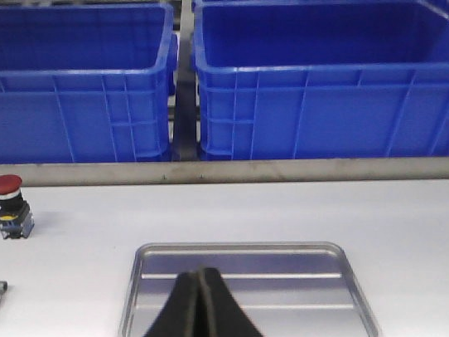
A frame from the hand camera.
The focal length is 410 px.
the silver-grey metal tray at (297, 290) sideways distance from gripper ... 0.105 m to the right
remaining gripper advance to the silver-grey metal tray at (297, 290) ... 0.262 m
